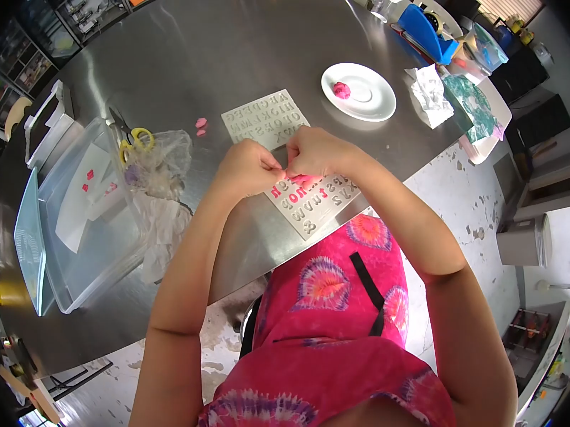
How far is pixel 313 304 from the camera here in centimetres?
37.9

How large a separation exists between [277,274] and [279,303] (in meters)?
0.069

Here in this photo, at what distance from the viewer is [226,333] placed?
1.008 metres

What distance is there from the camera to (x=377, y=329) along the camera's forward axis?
298 mm

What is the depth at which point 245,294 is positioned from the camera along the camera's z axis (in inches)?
40.89

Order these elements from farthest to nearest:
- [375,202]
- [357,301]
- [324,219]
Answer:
1. [357,301]
2. [324,219]
3. [375,202]

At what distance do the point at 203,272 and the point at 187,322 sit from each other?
71 mm

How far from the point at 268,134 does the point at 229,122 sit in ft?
0.236

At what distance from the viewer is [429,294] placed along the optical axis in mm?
236

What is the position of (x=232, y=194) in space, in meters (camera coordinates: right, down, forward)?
(-0.062, -0.022, 0.252)

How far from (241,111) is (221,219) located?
0.201m

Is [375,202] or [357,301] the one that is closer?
[375,202]

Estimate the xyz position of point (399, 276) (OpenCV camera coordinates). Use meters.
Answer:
(0.267, 0.146, 0.447)

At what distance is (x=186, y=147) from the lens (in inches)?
12.71

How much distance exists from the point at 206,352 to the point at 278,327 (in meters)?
0.964

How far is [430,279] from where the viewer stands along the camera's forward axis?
0.238m

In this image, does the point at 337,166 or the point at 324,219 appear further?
the point at 324,219

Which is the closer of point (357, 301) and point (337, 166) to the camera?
point (337, 166)

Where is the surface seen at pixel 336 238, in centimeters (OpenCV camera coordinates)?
(12.5, 6.0, 52.0)

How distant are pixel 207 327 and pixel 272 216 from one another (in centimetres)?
98.8

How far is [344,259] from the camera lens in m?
0.497

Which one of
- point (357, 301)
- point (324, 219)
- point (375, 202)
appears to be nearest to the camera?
point (375, 202)

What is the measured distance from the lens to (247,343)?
0.442 metres
